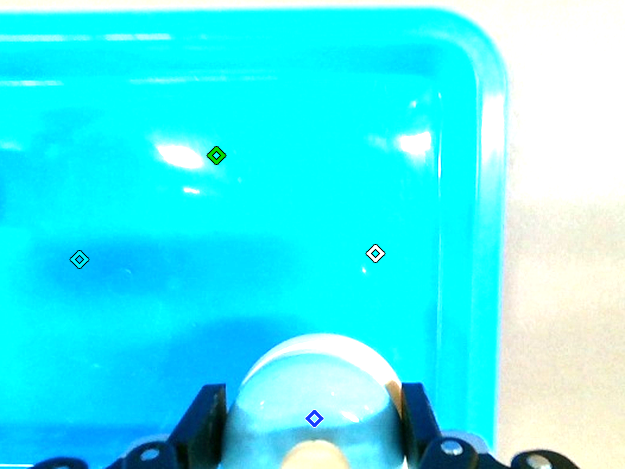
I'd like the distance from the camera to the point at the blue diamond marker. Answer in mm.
133 mm
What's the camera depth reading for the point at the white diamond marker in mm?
240 mm
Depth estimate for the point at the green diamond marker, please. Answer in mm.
245 mm
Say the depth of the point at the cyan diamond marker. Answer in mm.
259 mm
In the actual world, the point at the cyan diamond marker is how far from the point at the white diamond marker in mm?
162 mm
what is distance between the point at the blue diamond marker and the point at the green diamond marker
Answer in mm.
155 mm
